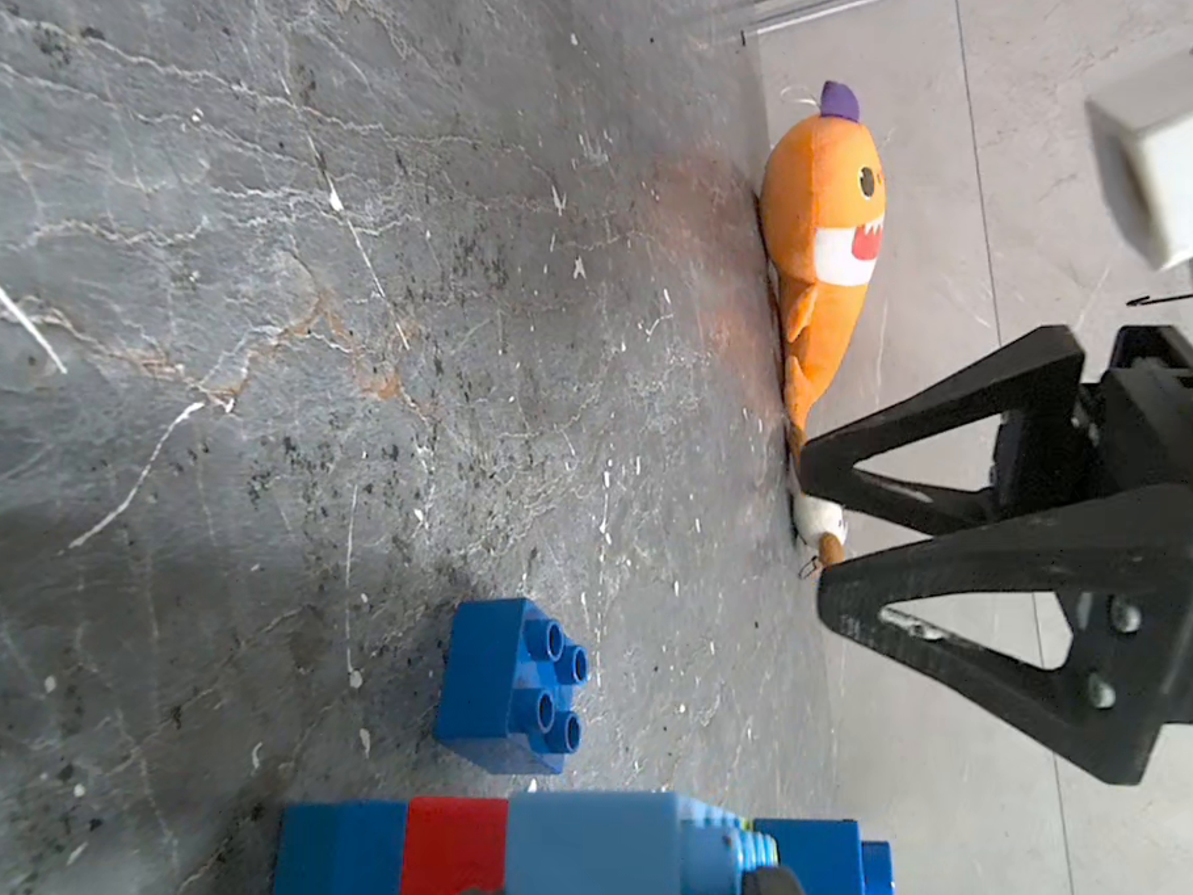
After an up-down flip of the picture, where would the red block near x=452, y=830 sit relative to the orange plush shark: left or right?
left

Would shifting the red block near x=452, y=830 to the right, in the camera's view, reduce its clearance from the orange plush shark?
yes

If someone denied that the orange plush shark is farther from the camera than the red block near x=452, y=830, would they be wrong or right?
wrong

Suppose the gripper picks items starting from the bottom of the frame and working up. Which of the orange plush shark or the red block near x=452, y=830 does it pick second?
the orange plush shark

